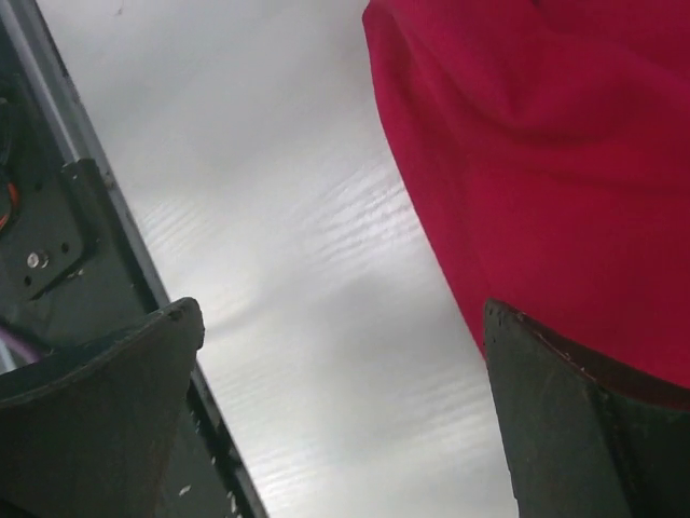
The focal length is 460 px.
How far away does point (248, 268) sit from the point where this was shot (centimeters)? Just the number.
22.1
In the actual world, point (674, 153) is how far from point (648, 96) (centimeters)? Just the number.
2.0
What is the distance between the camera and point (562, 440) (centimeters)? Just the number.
8.8
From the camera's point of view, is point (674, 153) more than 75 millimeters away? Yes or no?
Yes
